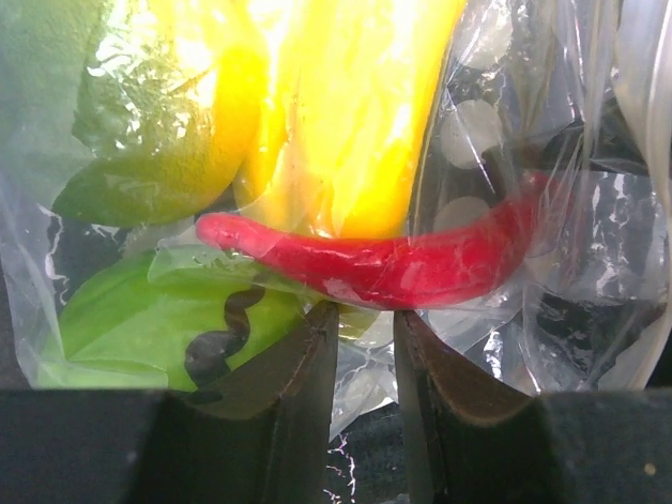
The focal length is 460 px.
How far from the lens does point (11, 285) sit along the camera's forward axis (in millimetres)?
171

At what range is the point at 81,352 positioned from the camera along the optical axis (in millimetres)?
124

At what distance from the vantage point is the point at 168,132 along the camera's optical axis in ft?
0.346

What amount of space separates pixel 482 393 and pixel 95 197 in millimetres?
95

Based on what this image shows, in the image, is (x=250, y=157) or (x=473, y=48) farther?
(x=473, y=48)

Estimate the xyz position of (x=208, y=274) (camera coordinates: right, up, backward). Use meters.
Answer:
(-0.034, -0.006, -0.128)

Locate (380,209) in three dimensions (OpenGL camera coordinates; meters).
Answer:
(0.012, 0.011, -0.119)

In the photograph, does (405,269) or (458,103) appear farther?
(458,103)

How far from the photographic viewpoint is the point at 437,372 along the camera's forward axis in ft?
0.280

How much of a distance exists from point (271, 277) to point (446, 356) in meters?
0.054

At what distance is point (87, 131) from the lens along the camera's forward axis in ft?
0.340

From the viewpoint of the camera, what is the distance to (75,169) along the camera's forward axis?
0.108 metres

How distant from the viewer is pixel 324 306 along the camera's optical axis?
134 mm

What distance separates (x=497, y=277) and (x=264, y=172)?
7.5 cm

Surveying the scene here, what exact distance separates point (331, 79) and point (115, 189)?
57mm

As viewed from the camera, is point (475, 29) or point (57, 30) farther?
point (475, 29)

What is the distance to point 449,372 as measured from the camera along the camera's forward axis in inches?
3.37

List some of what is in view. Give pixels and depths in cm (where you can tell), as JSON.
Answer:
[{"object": "yellow banana", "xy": [353, 102], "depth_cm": 11.5}, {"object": "film", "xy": [589, 242]}, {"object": "red chili", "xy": [396, 262], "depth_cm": 12.1}]
